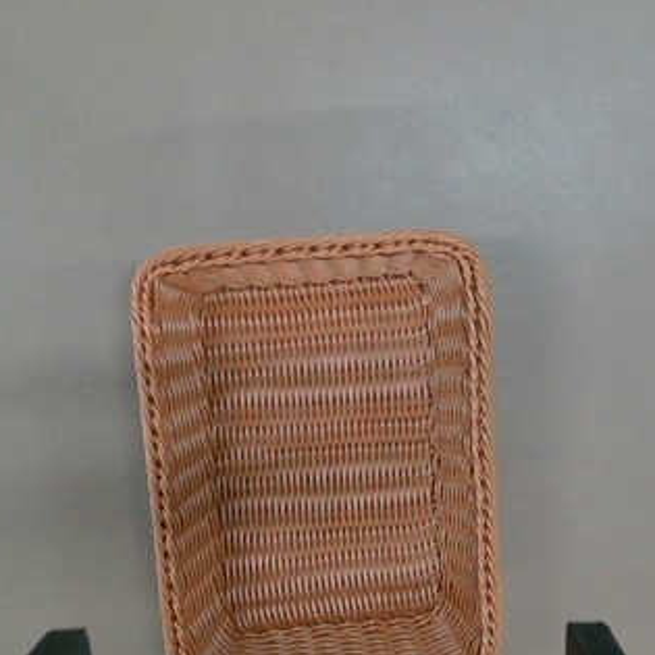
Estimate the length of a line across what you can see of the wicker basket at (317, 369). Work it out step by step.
Physical span ≈ 24.1 cm
Edge pixels: (151, 481), (491, 460)
Apparent span = √((491 - 151)² + (481 - 460)²) = 341 px
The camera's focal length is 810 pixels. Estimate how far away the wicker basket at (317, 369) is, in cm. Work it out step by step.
Depth = focal length · physical span / apparent span = 810 · 24.1 / 341 = 57.2 cm
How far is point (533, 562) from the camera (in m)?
0.639
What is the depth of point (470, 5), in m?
0.579
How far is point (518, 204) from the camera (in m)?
0.600
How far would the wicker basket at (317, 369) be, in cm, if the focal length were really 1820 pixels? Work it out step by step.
Depth = focal length · physical span / apparent span = 1820 · 24.1 / 341 = 128.6 cm
